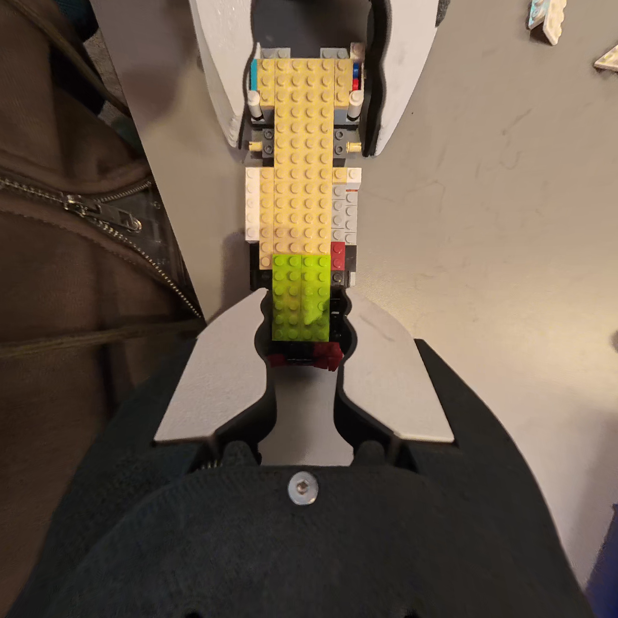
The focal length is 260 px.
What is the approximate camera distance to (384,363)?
0.083m

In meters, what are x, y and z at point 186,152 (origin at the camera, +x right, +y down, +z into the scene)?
(-0.079, -0.100, 0.166)

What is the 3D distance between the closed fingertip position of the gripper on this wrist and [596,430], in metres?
0.203

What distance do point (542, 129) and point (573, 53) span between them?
4.7cm

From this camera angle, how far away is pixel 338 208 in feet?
0.479

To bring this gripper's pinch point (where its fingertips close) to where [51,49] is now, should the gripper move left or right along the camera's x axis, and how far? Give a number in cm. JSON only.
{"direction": "left", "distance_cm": 12.8}

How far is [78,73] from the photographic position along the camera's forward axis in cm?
14.8

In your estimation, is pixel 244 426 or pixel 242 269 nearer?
pixel 244 426

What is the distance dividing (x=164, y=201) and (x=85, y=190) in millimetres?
42

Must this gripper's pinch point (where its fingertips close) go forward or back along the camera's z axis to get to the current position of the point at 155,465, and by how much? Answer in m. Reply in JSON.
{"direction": "back", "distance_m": 0.087}

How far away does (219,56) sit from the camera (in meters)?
0.110

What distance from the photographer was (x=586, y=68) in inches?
6.12

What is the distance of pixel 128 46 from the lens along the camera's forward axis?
16.5 cm

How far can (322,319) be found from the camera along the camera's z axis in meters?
0.144

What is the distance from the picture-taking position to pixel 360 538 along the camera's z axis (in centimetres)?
4.4

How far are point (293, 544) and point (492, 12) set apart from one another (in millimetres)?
270

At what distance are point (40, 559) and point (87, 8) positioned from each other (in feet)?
1.292

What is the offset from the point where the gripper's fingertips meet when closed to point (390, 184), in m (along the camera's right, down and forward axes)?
(0.052, -0.069, 0.019)

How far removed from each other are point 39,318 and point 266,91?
0.153 meters

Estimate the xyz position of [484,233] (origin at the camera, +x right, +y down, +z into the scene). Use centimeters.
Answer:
(11.0, -4.7, 16.2)

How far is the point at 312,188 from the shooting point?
14.2cm

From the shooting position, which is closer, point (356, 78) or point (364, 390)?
point (364, 390)

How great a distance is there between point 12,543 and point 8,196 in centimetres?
12.9

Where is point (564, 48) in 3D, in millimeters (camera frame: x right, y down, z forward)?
(153, -156, 155)

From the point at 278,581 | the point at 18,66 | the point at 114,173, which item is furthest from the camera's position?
the point at 114,173

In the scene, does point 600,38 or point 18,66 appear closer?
point 18,66

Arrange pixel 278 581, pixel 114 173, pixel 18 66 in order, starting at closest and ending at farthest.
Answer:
pixel 278 581 < pixel 18 66 < pixel 114 173
